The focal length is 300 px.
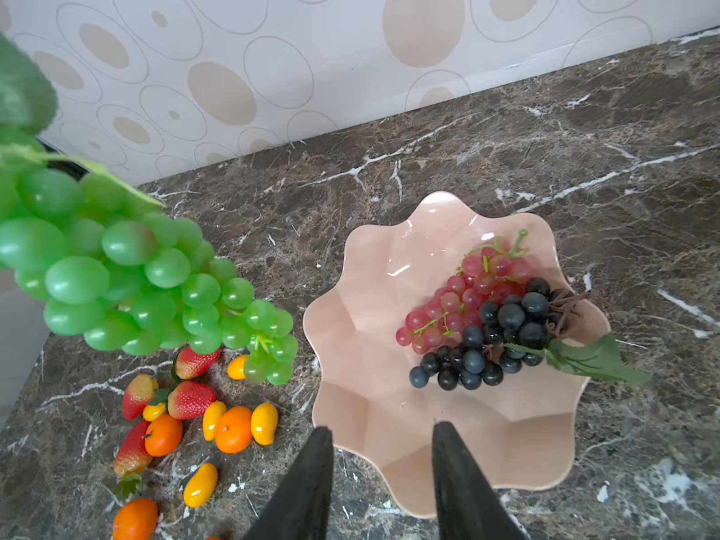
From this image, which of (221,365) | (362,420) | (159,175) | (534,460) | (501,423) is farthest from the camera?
(159,175)

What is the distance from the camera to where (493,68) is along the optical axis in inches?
16.26

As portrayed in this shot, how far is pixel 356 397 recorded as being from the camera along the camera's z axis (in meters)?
0.290

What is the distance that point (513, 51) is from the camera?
0.390 m

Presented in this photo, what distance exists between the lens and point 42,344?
64.3 cm

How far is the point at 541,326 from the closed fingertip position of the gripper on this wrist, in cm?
15.6

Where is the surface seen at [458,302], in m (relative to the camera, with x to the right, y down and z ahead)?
(0.094, 0.028, 0.278)

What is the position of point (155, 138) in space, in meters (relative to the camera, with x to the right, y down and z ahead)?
(-0.395, -0.239, 0.619)

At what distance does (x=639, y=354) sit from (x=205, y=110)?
2.223 ft

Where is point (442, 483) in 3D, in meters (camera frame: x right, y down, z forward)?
(0.023, 0.054, 0.081)

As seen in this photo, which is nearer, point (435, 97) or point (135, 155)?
point (435, 97)

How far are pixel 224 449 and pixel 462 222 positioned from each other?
337 millimetres

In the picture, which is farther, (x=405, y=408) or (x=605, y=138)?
(x=605, y=138)

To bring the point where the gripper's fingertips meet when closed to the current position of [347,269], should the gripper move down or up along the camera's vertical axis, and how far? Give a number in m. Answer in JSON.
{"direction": "up", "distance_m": 0.050}

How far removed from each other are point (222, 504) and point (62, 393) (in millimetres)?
381

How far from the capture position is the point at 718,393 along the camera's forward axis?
20.9 cm

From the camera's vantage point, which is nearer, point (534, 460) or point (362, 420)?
point (534, 460)

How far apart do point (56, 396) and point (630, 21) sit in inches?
37.97

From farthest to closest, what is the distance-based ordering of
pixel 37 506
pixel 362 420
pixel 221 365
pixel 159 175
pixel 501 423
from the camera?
pixel 159 175
pixel 37 506
pixel 221 365
pixel 362 420
pixel 501 423

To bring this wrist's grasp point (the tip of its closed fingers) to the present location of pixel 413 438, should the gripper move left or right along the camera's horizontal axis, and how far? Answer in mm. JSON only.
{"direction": "right", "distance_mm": 41}

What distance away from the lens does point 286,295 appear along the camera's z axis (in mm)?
419

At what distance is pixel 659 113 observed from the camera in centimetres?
30.8

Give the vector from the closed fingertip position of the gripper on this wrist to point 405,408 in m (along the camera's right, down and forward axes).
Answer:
(0.038, 0.072, 0.189)

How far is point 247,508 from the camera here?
328 mm

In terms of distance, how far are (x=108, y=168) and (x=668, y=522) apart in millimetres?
995

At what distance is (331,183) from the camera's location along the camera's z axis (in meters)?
0.471

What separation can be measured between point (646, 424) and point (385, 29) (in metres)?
0.487
